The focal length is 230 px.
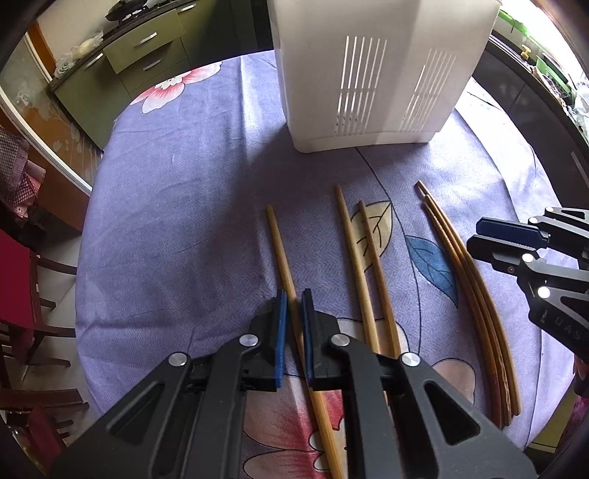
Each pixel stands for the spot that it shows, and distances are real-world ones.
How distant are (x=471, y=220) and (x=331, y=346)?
0.516ft

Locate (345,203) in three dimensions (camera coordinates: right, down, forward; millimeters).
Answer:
(36, -26, 150)

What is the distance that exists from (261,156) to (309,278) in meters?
0.101

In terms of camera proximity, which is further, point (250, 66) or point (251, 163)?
point (250, 66)

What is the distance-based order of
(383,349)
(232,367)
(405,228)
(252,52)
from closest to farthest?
(232,367)
(383,349)
(405,228)
(252,52)

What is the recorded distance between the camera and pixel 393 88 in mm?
110

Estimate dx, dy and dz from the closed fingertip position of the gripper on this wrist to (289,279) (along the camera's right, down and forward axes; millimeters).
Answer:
(-2, -12, 2)

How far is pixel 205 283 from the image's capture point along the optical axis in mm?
136

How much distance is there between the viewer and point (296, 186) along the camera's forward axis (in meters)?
0.157

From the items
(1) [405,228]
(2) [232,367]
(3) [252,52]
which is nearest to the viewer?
(2) [232,367]

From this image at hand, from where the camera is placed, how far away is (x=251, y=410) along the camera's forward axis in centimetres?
10.8

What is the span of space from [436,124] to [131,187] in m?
0.278

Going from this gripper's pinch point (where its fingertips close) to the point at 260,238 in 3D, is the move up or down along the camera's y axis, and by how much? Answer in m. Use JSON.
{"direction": "up", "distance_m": 0.037}

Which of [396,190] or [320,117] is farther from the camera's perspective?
[396,190]

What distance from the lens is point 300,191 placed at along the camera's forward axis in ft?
0.510

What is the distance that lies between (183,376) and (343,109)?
0.533 ft

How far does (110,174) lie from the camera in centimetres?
18.0

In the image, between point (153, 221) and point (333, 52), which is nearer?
point (333, 52)

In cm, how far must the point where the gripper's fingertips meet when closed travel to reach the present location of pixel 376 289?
5.2

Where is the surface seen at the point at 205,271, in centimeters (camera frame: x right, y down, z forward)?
(-5.6, 1.9, 13.9)

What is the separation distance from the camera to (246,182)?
160 millimetres

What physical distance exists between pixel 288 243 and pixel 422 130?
0.147 metres

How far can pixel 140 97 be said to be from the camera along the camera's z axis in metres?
0.236

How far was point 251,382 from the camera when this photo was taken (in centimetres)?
6.8

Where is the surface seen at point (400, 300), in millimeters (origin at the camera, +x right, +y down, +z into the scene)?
(67, 37, 127)

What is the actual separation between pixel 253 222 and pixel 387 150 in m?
0.124

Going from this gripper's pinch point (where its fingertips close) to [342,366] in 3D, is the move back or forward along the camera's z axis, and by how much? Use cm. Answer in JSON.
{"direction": "back", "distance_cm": 5.9}
